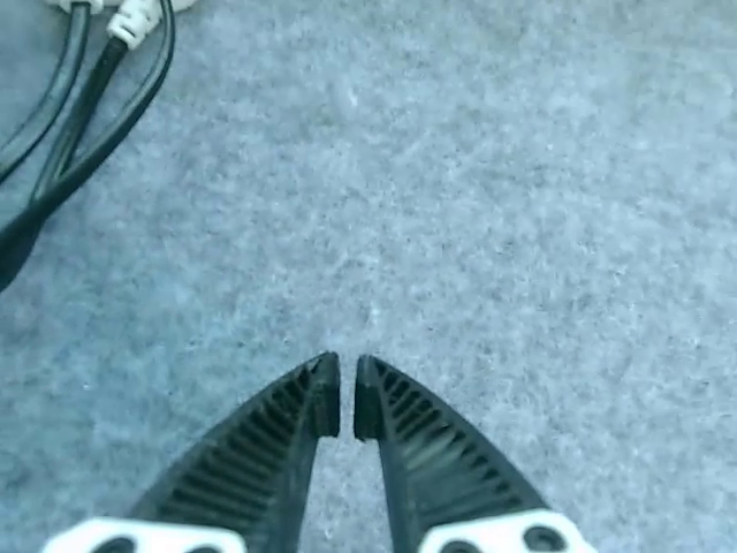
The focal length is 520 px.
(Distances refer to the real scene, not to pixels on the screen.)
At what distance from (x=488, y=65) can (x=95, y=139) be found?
0.131 metres

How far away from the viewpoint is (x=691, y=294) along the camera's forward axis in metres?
0.172

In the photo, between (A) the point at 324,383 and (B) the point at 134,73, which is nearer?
(A) the point at 324,383

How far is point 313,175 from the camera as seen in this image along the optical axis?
16.3 cm

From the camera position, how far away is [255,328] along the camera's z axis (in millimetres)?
148

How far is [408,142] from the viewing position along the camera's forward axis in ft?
0.564

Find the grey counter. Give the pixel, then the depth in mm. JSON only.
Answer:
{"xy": [519, 173], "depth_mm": 175}

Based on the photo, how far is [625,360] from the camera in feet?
0.531

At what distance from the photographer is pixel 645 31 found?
0.200 m

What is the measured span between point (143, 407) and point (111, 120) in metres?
0.087

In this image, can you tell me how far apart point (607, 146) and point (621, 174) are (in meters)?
0.011

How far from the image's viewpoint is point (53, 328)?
0.140 m

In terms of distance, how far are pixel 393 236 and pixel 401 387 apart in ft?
0.198

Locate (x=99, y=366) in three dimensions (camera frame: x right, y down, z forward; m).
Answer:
(-0.076, 0.024, 0.139)

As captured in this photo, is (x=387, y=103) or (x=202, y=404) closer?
(x=202, y=404)

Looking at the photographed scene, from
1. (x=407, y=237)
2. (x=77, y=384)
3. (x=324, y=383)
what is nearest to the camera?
(x=324, y=383)

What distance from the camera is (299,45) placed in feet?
0.578

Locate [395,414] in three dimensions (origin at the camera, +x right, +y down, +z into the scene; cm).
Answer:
(0.3, 2.8, 10.5)
